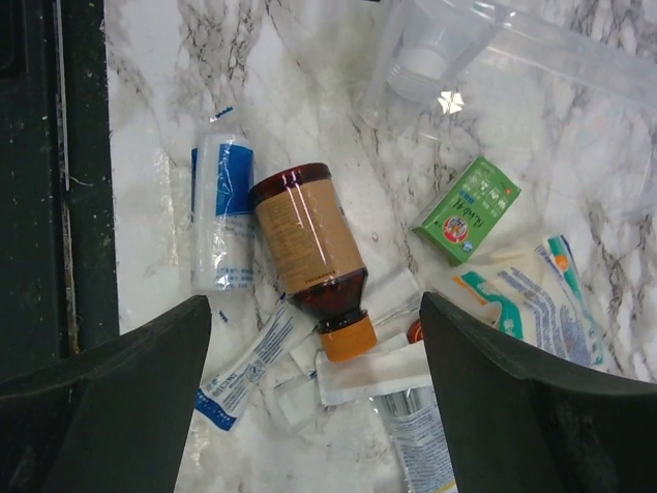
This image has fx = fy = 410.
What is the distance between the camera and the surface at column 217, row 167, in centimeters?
I'd estimate 20.7 cm.

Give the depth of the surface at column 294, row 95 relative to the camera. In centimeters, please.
Around 24.5 cm.

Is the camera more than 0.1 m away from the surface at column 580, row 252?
yep

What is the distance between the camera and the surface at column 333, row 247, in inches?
Roughly 7.8 in.

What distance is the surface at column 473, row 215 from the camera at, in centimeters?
Its depth is about 23.1 cm.

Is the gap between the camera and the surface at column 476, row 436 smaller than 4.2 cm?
nope

